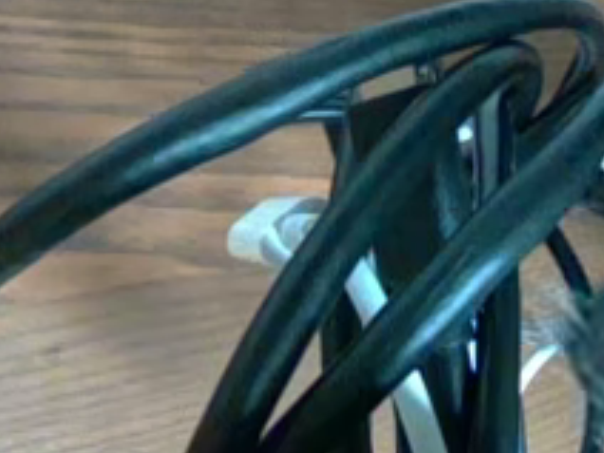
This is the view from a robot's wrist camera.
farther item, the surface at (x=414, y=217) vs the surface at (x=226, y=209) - The surface at (x=226, y=209).
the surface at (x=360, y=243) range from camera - 102 mm.
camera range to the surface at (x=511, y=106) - 113 mm.
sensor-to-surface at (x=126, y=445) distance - 313 mm.
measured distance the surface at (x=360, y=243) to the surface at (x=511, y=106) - 27 mm.
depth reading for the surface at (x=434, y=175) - 105 mm.
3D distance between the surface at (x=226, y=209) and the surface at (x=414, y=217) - 244 mm.
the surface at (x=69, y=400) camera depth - 308 mm.
